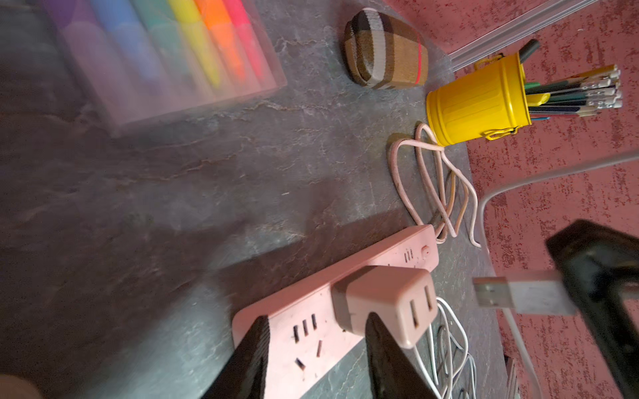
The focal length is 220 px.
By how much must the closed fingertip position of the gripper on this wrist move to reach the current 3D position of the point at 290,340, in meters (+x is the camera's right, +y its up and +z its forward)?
(-0.013, -0.017, 0.018)

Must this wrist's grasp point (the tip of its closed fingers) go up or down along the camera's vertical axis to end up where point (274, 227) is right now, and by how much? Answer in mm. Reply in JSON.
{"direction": "up", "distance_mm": 32}

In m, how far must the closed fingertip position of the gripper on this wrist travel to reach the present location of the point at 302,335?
0.030

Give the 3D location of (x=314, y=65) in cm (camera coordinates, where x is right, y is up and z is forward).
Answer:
(-0.3, 10.6, 19.1)

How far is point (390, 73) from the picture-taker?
22.4 centimetres

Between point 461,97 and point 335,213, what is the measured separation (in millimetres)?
281

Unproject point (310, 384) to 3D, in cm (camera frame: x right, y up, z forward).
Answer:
(-0.3, -9.2, 11.8)

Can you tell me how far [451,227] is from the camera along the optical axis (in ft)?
1.057

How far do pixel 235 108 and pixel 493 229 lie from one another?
67.2 centimetres

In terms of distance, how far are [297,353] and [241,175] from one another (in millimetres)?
97

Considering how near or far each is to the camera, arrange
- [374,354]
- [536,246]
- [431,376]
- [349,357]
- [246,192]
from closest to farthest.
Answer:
[374,354] → [246,192] → [349,357] → [431,376] → [536,246]

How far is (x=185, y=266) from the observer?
110 millimetres

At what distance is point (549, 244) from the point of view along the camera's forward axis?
0.284ft

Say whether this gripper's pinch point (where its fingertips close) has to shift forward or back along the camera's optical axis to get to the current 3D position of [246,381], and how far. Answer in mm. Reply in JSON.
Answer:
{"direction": "back", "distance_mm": 28}

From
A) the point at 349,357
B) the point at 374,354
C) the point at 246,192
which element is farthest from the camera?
the point at 349,357

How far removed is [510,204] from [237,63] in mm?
663

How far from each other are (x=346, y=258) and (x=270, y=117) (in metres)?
0.113

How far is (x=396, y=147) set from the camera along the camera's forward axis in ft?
0.850

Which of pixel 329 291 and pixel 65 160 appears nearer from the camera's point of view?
pixel 65 160

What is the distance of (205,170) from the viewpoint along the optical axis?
122 millimetres

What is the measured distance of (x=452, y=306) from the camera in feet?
1.129

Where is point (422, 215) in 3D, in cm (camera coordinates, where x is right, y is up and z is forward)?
(14.4, -2.3, 30.7)

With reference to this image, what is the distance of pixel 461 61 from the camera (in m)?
0.552

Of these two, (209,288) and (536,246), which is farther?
(536,246)

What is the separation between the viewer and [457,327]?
0.344 meters

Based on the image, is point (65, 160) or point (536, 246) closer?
point (65, 160)

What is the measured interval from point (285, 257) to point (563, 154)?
0.635m
